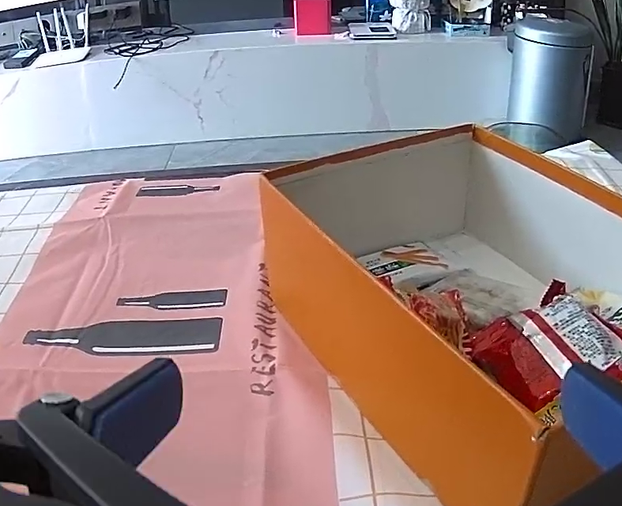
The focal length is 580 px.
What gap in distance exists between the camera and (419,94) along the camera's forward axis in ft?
6.06

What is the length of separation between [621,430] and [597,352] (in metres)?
0.24

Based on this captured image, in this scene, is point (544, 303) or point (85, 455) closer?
point (85, 455)

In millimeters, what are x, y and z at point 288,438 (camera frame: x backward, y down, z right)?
(-370, 119, -16)

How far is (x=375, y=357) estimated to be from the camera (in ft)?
1.12

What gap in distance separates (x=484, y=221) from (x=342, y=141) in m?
1.34

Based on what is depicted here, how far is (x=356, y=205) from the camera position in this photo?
49.7cm

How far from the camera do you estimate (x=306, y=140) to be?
186.6cm

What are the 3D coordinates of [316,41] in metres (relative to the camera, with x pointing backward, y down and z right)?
(-1.773, -0.658, 0.009)

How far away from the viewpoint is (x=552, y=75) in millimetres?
1603

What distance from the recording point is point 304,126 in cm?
188.4

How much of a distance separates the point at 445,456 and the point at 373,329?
0.08 m

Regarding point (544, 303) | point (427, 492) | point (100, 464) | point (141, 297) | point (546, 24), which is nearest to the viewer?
point (100, 464)

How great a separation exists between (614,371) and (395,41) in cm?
163.8

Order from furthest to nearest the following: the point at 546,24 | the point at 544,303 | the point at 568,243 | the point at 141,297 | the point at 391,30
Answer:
1. the point at 391,30
2. the point at 546,24
3. the point at 141,297
4. the point at 568,243
5. the point at 544,303

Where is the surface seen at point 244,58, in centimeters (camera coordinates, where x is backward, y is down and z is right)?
(-176.2, -59.9, -21.4)

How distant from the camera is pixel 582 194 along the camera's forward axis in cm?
42.7

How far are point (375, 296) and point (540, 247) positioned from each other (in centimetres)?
23.6

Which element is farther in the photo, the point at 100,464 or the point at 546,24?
the point at 546,24

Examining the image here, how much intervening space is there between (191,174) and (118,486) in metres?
1.69

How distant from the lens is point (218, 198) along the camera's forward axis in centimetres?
65.9

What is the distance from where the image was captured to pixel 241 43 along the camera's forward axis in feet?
5.90

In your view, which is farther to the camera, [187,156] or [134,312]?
[187,156]
